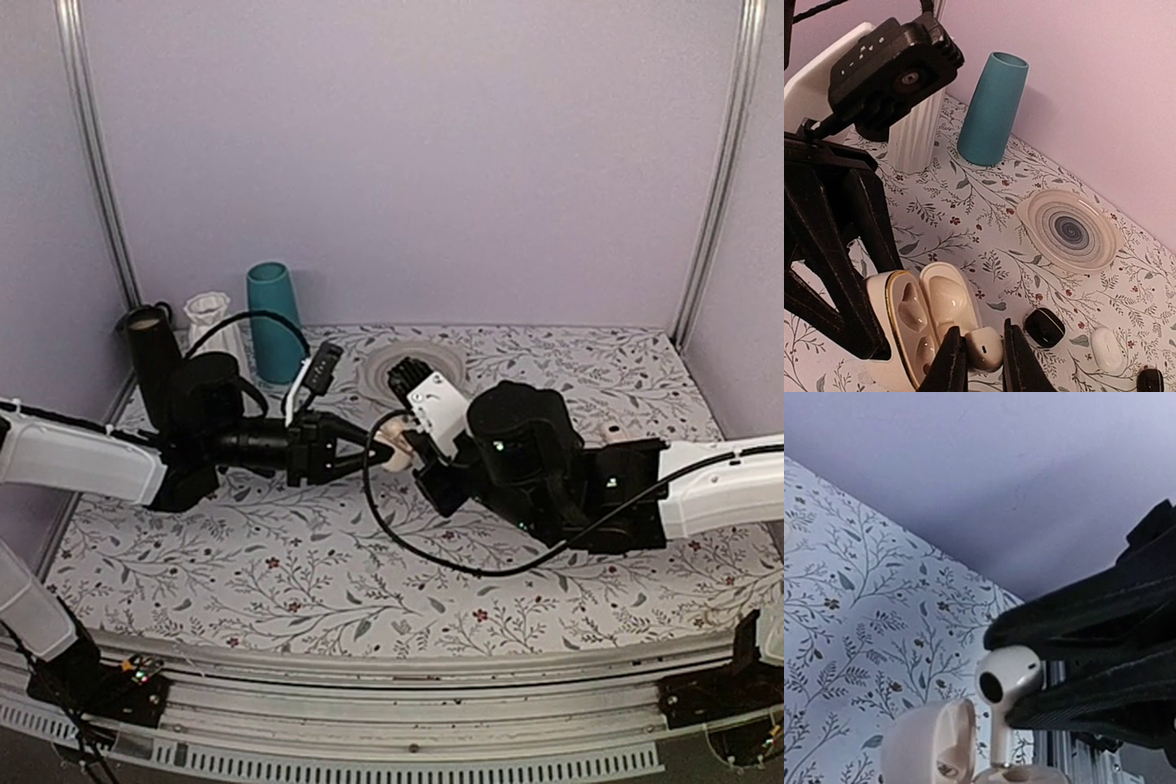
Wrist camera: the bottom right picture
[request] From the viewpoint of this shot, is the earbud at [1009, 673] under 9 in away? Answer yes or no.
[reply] yes
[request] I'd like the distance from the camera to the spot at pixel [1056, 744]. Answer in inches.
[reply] ~18.5 in
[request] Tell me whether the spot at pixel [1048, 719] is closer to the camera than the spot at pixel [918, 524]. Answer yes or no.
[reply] yes
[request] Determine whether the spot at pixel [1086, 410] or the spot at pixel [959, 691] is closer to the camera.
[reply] the spot at pixel [959, 691]
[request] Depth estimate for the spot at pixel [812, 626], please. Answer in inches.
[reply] ~16.2 in
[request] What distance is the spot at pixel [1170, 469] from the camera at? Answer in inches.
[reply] ~25.0 in
